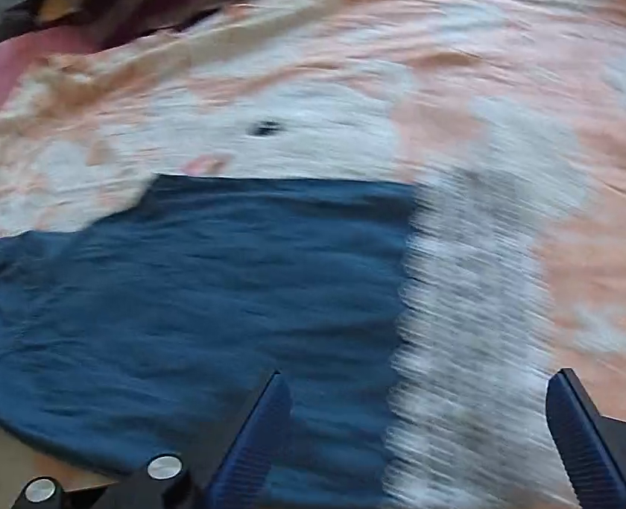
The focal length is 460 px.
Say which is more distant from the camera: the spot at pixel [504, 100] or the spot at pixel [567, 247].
The spot at pixel [504, 100]
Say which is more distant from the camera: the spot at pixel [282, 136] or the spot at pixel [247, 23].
The spot at pixel [247, 23]
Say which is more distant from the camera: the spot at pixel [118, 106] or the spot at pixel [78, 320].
The spot at pixel [118, 106]
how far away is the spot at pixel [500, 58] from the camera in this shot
Roughly 0.431 metres
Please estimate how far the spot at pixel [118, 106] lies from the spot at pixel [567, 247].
Roughly 0.619 metres
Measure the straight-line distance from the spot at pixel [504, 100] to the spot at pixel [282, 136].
Roughly 0.204 metres
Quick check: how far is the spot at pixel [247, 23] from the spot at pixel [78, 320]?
Roughly 0.514 metres
